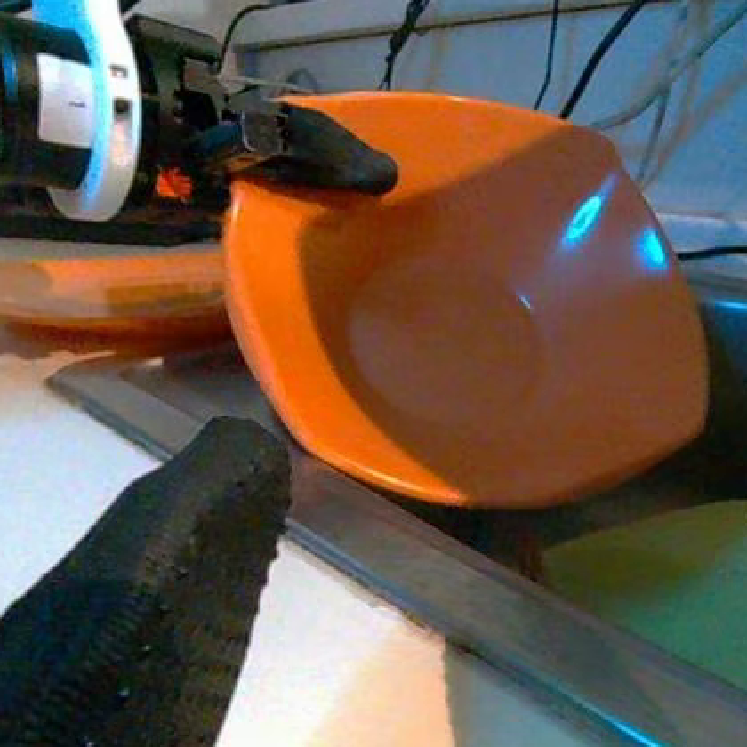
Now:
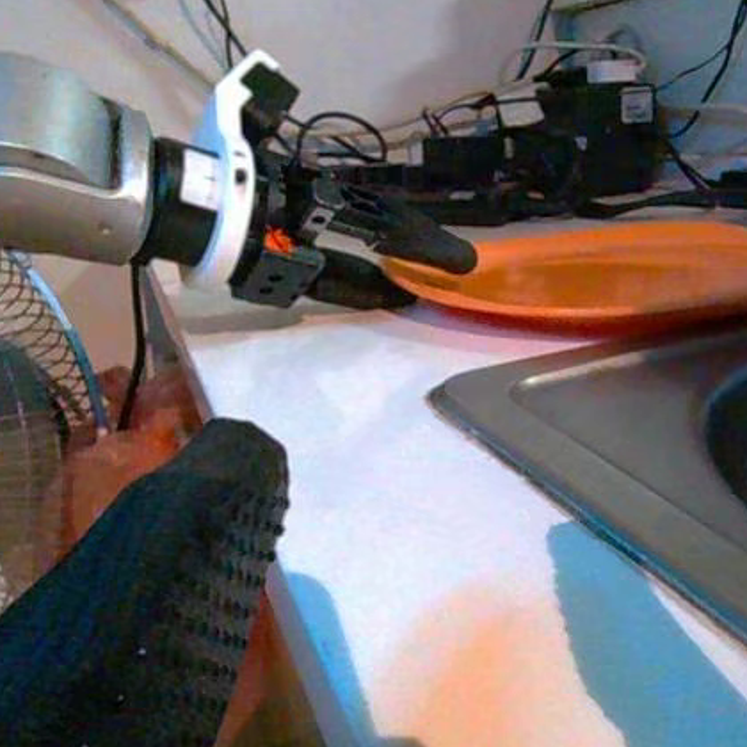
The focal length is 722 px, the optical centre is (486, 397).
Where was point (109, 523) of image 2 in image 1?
on the gripper
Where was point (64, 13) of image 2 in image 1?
out of view
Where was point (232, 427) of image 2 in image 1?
on the gripper
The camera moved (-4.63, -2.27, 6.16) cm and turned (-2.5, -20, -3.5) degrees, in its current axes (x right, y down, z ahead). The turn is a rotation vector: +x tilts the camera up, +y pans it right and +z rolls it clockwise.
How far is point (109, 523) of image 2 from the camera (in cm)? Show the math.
In image 1: it moves with the camera, so can't triangulate
Depth by eye ≈ 7.3 cm
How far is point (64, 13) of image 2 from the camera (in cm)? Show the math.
In image 1: out of view, so can't triangulate
Depth by eye ≈ 71.4 cm
